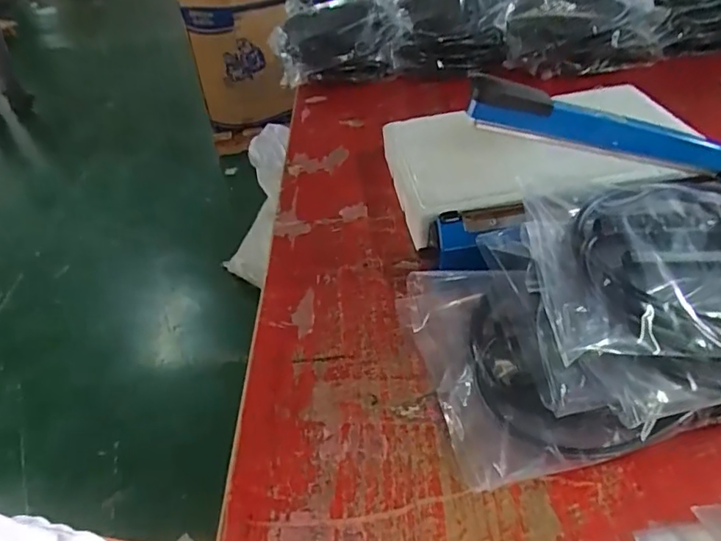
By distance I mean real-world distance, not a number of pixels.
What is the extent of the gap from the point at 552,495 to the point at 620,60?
103.7 cm

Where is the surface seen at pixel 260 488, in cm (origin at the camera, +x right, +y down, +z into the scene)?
(-9.0, 19.6, 48.5)

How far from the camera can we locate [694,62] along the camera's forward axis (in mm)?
1174

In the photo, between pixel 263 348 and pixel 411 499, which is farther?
pixel 263 348

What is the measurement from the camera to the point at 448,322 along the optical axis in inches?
23.63

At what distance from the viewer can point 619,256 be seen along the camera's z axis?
54.6 centimetres

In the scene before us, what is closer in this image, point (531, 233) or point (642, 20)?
point (531, 233)

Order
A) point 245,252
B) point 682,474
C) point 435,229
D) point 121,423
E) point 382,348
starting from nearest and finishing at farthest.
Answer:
1. point 682,474
2. point 382,348
3. point 435,229
4. point 121,423
5. point 245,252

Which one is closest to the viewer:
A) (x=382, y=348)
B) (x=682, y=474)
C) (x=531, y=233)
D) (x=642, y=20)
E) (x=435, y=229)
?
(x=682, y=474)

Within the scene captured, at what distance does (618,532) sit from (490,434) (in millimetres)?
124

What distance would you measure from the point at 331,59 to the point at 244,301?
35.00 inches

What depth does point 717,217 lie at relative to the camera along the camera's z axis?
0.55 metres

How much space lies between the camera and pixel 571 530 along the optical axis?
1.435 feet

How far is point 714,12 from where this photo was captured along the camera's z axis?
1154 millimetres

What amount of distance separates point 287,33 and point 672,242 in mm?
1014

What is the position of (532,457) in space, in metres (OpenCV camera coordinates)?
(0.150, 0.163, 0.465)

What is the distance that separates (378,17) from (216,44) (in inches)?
50.41

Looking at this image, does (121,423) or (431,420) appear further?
(121,423)

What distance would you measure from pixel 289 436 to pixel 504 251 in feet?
0.98

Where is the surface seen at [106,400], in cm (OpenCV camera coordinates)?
(-72.8, 37.3, 156.1)

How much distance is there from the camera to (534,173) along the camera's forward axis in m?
0.68

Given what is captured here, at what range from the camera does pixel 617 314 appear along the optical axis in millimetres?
494

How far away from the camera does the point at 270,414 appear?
0.55 metres
